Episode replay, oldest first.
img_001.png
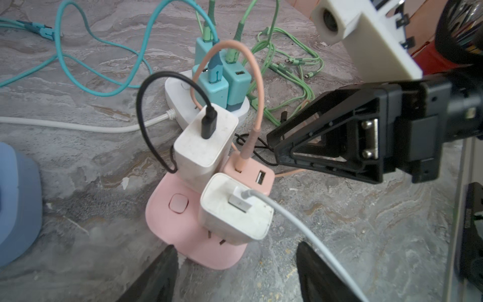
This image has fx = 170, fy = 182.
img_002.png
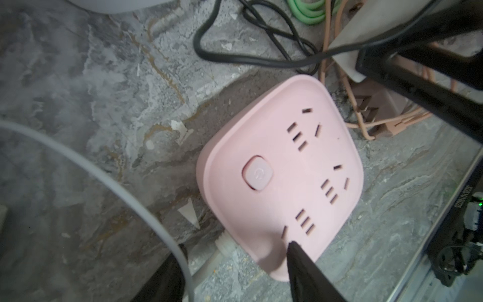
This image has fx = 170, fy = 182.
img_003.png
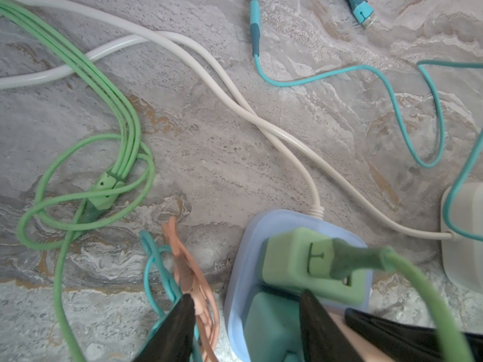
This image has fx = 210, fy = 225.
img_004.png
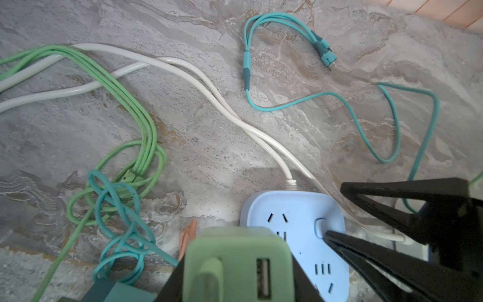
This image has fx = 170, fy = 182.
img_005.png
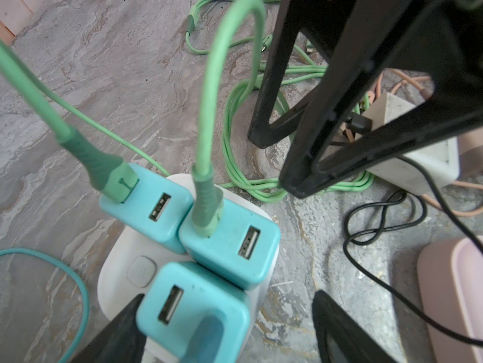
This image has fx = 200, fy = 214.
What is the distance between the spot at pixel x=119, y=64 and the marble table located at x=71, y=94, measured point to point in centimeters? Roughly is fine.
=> About 6 centimeters, straight-line.
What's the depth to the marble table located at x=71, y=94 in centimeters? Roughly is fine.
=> Somewhere near 21 centimeters.
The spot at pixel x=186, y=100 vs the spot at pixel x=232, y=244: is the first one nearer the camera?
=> no
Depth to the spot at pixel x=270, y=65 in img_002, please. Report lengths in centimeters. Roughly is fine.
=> Maybe 12 centimeters.
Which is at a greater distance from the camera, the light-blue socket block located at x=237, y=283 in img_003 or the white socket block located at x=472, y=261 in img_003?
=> It's the white socket block.
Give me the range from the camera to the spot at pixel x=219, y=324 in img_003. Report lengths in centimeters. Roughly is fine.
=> Looks like 16 centimeters.
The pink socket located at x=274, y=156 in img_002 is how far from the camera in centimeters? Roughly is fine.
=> The camera is 9 centimeters from the pink socket located at x=274, y=156 in img_002.
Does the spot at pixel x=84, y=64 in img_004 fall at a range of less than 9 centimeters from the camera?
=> no
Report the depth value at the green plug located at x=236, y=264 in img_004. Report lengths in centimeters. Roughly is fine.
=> It's 6 centimeters away.
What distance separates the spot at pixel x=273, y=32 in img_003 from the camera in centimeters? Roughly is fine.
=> Its depth is about 19 centimeters.
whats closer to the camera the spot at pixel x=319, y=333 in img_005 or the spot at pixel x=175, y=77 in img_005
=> The spot at pixel x=319, y=333 in img_005 is the nearer one.
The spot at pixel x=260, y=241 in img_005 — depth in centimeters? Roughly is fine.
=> Roughly 8 centimeters.
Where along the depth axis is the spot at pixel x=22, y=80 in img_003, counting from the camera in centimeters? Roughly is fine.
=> Around 15 centimeters.
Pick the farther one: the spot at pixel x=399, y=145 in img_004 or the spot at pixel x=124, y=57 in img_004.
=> It's the spot at pixel x=399, y=145 in img_004.
